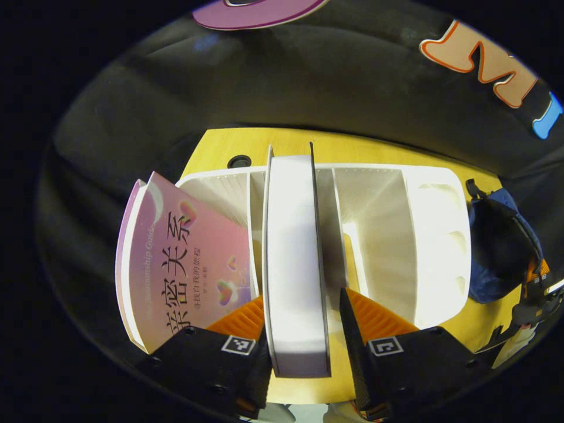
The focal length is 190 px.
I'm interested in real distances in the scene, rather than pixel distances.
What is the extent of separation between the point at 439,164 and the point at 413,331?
0.54 metres

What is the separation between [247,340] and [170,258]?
0.09 metres

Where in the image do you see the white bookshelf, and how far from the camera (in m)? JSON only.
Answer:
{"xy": [408, 234], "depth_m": 0.168}

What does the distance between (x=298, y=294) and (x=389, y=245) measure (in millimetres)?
179

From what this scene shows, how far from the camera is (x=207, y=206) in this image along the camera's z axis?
6.79 inches

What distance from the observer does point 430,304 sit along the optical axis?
0.451 ft

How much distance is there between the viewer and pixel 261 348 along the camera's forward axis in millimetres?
70

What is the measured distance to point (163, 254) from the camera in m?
0.11

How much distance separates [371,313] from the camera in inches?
3.59

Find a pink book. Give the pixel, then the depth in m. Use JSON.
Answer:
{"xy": [185, 264], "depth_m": 0.132}

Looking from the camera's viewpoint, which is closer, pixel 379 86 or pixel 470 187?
pixel 379 86

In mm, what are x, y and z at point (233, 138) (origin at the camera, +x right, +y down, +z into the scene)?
(-125, -201, 421)

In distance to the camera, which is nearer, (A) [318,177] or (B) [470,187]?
(A) [318,177]

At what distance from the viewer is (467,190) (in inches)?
13.75

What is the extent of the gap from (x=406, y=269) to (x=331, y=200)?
127 millimetres

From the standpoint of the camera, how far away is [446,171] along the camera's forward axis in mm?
165

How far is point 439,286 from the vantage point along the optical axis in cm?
14.3

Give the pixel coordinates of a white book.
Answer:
(295, 277)

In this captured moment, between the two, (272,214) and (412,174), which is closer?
(272,214)

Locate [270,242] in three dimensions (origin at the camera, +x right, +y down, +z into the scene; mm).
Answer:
(-7, 22, 114)
